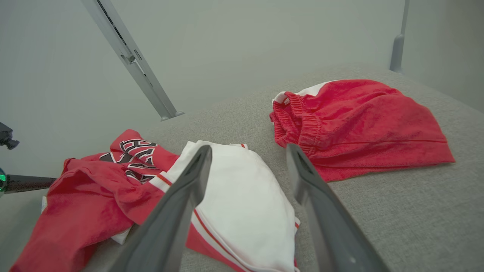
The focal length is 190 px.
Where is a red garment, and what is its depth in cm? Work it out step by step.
Location: (363, 131)
Edge pixels: (275, 140), (432, 115)
Size in the image = sqrt((432 - 275)**2 + (140 - 115)**2) = 159 px
Actual size ~ 15.5 cm
Distance = focal length * actual size / size in the image = 190 * 15.5 / 159 = 18.5 cm
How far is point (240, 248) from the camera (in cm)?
14.5
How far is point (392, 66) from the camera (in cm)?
78.6
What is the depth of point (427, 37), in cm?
72.5
